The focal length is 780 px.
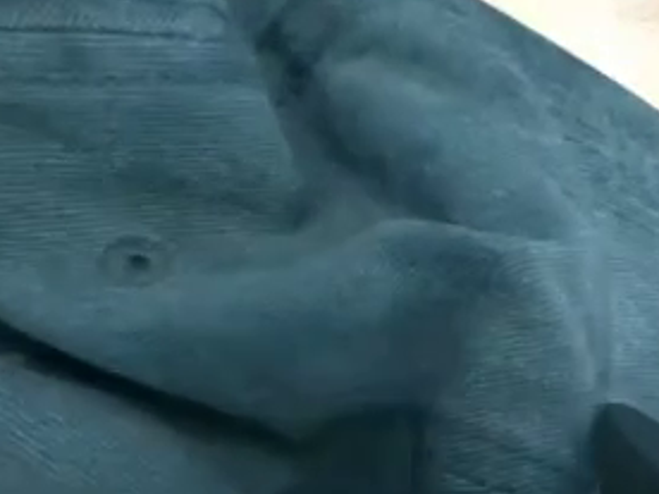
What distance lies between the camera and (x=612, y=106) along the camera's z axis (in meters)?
0.13

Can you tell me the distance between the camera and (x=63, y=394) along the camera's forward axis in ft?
0.38

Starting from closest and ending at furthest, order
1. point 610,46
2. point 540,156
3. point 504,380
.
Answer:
point 504,380, point 540,156, point 610,46

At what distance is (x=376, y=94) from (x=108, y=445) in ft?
0.21

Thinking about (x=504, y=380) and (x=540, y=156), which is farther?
(x=540, y=156)

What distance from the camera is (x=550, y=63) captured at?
13.7 cm

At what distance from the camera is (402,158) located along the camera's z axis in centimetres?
11.6

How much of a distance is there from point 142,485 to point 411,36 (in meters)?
0.08

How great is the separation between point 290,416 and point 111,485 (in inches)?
1.04

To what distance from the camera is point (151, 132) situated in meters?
0.12

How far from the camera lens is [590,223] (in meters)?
0.12

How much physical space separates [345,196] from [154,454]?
0.152 feet

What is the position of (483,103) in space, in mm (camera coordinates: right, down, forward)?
(25, -23, 122)

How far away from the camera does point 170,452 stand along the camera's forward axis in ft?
0.37

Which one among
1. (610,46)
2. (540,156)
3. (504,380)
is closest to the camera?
(504,380)

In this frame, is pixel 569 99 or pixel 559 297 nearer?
pixel 559 297

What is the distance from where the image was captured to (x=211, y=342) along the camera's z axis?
0.360ft

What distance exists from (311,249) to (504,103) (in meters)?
0.04

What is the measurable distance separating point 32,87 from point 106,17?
0.047 feet

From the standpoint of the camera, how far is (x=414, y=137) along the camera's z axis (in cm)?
11.6

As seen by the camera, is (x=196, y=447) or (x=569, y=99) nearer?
(x=196, y=447)

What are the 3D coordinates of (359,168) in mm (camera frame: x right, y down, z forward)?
(5, -12, 120)

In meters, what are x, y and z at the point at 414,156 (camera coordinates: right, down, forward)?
(0.013, -0.013, 0.115)
